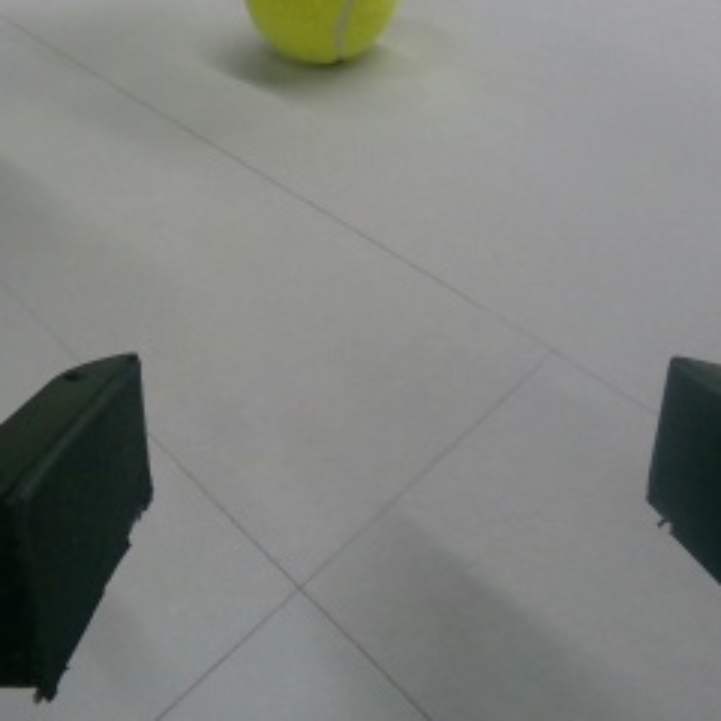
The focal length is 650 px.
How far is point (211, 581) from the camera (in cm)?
13.2
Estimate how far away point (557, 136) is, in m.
0.25
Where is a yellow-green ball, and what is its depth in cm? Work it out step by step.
Pixel: (319, 31)
Edge pixels: (259, 31), (383, 31)
Size in the image = 383 − 259 = 124 px
Actual size ≈ 5.0 cm
Depth = focal length × actual size ÷ size in the image = 650 × 5.0 ÷ 124 = 26.2 cm
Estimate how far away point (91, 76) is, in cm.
27.8
